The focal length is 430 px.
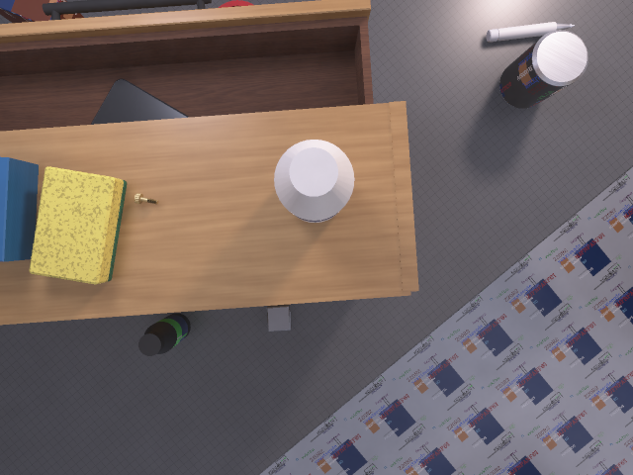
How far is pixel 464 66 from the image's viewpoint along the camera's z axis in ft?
2.200

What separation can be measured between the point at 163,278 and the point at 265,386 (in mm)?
355

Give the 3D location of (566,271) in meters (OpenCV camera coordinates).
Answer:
(0.855, 0.117, 1.466)

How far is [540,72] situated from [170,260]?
0.518 meters

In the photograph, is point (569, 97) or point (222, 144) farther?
point (569, 97)

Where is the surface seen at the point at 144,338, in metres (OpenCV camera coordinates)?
(-0.227, 0.134, 0.567)

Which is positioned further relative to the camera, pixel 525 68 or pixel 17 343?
pixel 17 343

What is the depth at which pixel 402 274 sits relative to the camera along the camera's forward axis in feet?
1.269

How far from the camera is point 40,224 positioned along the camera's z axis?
1.186 feet

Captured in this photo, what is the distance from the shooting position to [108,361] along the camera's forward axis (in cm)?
67.7

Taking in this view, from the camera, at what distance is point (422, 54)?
0.671 m

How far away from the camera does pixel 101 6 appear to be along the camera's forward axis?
433 millimetres

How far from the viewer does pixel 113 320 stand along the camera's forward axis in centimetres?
67.7

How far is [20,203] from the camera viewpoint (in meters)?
0.365

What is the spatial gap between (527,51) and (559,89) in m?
0.067

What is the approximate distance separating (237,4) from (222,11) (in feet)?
0.929

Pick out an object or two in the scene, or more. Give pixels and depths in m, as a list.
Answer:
- sponge [77,226]: 0.361 m
- marker [524,31]: 0.653 m
- bottle [164,334]: 0.586 m
- can [544,69]: 0.561 m

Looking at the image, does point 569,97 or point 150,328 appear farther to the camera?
point 569,97
